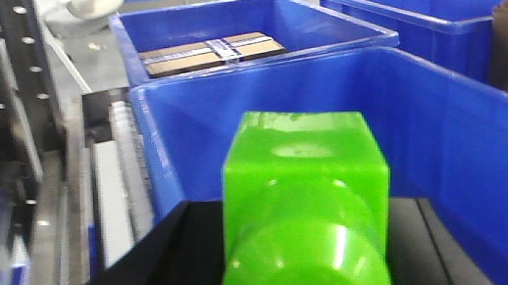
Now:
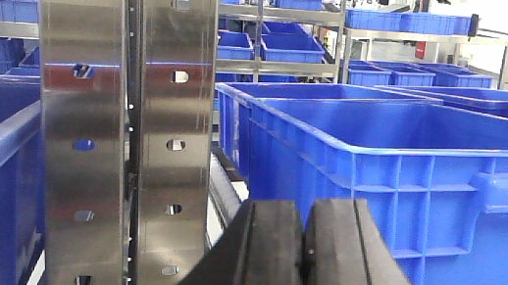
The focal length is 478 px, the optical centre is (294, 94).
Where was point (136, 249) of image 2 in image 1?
out of view
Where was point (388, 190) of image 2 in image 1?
out of view
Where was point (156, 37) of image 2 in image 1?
out of view
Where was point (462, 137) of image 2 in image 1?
[427, 101]
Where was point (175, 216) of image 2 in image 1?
out of view
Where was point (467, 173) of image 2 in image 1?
out of view
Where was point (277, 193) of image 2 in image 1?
hidden
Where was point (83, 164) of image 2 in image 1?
out of view
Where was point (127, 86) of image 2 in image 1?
out of view
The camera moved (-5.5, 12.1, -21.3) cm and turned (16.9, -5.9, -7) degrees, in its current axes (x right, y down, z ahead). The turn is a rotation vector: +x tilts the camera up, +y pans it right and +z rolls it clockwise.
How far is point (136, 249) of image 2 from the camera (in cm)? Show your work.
Match in image 1: out of view, so can't triangulate
Depth: about 35.4 cm
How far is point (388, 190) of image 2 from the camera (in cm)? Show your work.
Match in image 1: out of view, so can't triangulate
Depth: about 35.5 cm
